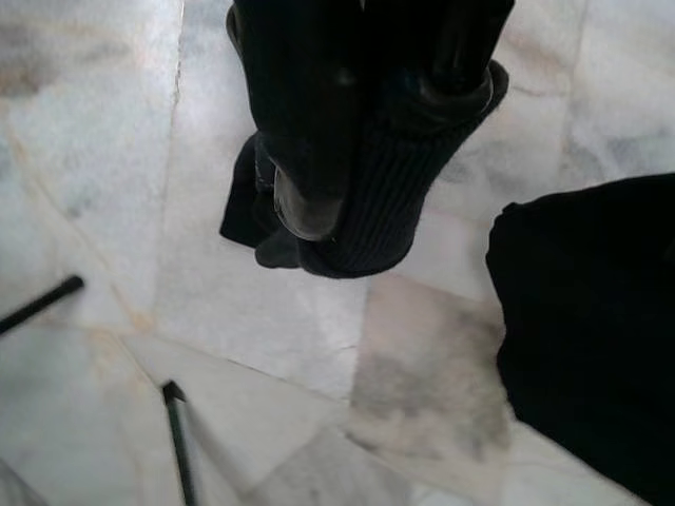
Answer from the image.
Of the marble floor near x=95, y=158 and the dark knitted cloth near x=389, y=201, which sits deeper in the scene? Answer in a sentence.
The farther one is the marble floor.
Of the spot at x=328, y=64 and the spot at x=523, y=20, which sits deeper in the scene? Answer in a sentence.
The farther one is the spot at x=523, y=20.
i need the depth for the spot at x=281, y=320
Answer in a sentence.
The camera is 0.649 m from the spot at x=281, y=320.
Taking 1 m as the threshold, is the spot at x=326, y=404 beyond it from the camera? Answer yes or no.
no
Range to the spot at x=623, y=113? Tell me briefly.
Around 0.666 m.
